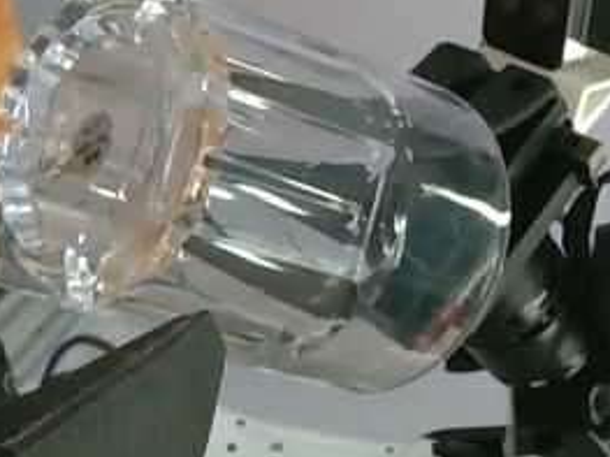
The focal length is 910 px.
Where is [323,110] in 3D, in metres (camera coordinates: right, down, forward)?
(0.004, -0.023, 0.180)

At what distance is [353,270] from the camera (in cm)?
18.1

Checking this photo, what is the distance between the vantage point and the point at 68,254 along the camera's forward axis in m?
0.180

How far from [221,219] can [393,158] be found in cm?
3.9

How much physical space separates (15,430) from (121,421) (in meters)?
0.018

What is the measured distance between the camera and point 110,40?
0.582ft

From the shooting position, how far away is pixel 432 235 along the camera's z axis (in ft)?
0.624

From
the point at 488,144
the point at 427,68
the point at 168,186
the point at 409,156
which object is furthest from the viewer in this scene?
the point at 427,68

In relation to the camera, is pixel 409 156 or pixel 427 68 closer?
pixel 409 156

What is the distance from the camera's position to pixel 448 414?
897 mm

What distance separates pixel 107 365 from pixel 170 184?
49 mm

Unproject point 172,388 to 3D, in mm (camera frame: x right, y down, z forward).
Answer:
(-18, 23, 134)

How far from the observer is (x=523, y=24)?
1.088 feet

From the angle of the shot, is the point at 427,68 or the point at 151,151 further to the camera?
the point at 427,68

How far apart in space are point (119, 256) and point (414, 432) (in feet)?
2.568

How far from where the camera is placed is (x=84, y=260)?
0.176 m

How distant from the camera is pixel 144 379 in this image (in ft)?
0.404

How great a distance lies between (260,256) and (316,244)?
11mm

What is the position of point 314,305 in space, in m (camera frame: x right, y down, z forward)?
(0.002, 0.015, 0.182)

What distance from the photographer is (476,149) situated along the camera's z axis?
20.6 cm

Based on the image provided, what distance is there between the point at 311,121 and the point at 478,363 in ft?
0.705

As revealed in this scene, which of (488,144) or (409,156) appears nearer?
(409,156)

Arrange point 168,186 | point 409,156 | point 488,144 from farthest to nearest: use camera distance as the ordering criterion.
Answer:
point 488,144 > point 409,156 > point 168,186
